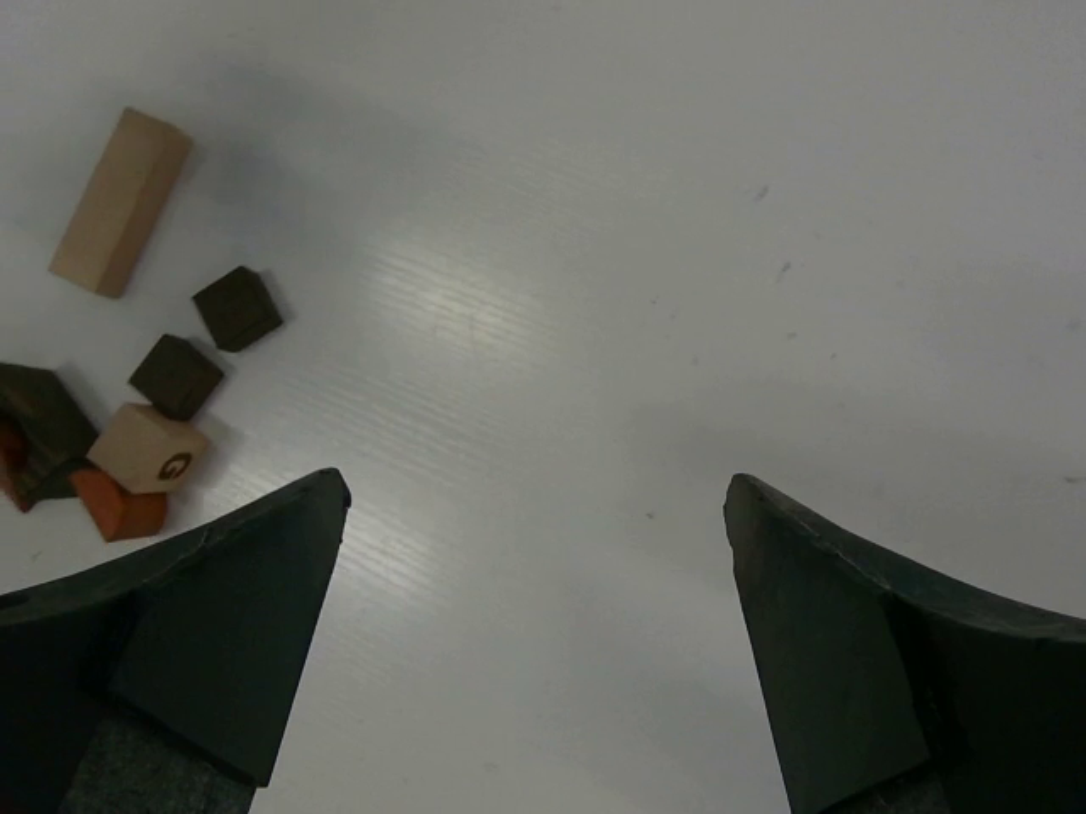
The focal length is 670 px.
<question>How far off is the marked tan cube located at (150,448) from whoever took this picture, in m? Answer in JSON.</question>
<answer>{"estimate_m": 0.288}</answer>
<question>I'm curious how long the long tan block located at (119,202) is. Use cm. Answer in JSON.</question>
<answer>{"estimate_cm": 8.8}</answer>
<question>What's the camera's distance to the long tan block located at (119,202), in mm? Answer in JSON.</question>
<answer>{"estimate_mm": 315}</answer>
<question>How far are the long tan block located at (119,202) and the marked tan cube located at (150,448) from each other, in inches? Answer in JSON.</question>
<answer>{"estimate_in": 4.8}</answer>
